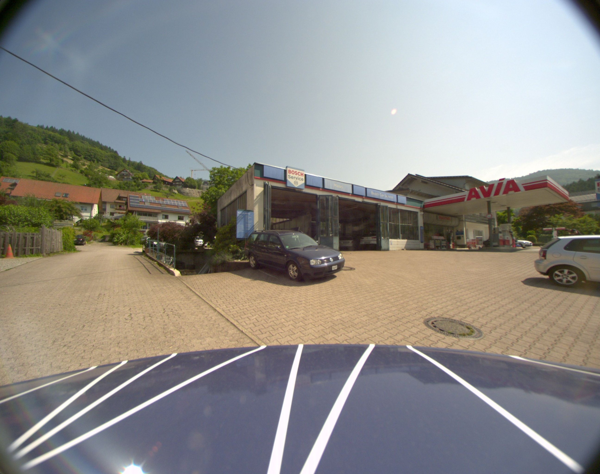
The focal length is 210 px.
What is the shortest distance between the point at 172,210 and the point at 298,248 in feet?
213

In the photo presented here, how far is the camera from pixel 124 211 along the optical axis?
72.5 metres

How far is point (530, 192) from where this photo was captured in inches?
584

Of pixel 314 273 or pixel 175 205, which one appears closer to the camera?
pixel 314 273

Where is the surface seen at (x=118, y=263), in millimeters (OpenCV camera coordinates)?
(-9713, 1287, 11230)

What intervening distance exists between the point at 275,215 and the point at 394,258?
14266 millimetres

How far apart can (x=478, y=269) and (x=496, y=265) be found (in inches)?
67.2

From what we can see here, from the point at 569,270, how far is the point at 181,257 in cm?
2126

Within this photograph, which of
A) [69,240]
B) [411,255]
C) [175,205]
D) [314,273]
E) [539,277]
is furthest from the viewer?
[175,205]

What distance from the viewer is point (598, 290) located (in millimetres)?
5886

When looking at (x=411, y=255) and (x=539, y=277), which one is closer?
(x=539, y=277)

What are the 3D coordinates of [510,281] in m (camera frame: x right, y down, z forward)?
(6.80, 1.38, 6.84)

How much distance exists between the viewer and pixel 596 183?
11.6 metres

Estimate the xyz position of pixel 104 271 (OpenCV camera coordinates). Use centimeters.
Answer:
(-830, 133, 889)

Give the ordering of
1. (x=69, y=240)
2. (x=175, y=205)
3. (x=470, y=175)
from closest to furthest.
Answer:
(x=69, y=240) → (x=470, y=175) → (x=175, y=205)

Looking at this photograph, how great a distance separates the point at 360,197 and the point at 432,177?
759 inches

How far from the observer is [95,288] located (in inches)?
247

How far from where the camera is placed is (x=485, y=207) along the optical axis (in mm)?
20190

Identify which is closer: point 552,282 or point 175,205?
point 552,282

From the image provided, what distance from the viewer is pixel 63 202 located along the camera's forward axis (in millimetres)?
43728

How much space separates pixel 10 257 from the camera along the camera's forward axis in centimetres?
1118

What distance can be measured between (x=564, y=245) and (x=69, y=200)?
7029 cm

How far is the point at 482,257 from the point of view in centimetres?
1187
